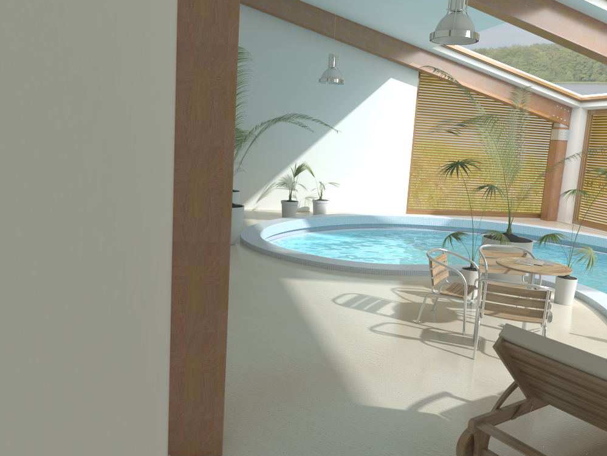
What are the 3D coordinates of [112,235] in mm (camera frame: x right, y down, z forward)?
(-179, 7, 507)

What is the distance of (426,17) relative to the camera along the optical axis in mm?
10927

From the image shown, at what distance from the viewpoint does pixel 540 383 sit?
9.93ft

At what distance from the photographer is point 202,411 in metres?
3.00

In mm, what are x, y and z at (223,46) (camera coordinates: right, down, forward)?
(-397, -906, 2691)

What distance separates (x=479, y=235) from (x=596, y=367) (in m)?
11.0

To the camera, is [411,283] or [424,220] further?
[424,220]

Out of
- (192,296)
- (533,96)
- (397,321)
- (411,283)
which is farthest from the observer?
(533,96)

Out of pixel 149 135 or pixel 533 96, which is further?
pixel 533 96

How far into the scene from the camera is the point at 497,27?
1957cm

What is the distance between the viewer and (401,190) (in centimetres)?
1402

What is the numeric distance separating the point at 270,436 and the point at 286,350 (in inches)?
53.8

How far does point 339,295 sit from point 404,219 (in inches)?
289

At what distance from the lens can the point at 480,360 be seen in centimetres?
468

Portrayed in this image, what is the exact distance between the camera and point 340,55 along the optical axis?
13.1m

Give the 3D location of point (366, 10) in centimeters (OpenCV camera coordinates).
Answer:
(135, -470, 1160)

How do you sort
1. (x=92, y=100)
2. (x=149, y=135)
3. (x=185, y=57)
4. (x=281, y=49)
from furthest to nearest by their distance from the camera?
(x=281, y=49), (x=185, y=57), (x=149, y=135), (x=92, y=100)

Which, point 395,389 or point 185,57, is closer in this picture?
point 185,57

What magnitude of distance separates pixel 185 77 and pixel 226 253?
92 cm

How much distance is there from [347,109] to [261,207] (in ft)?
10.6

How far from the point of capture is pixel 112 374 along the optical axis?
0.53 meters

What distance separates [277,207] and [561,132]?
25.7 feet

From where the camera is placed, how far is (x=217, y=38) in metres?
2.68
